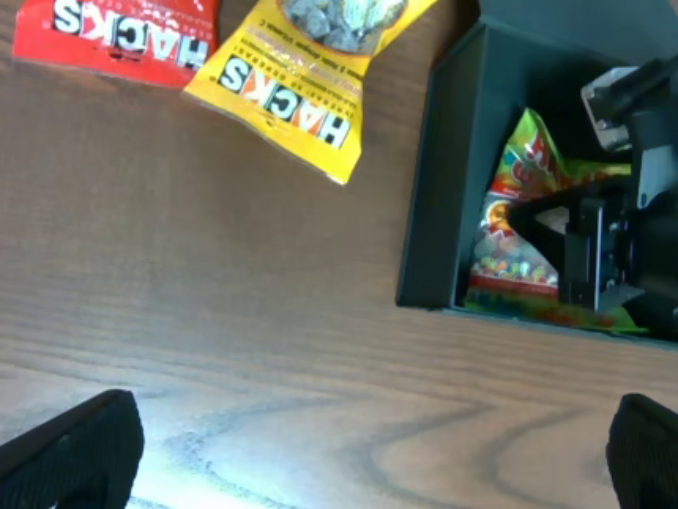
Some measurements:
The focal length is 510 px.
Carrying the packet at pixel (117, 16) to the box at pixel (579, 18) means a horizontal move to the right in the frame.
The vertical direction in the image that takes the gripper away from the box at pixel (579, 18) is down.
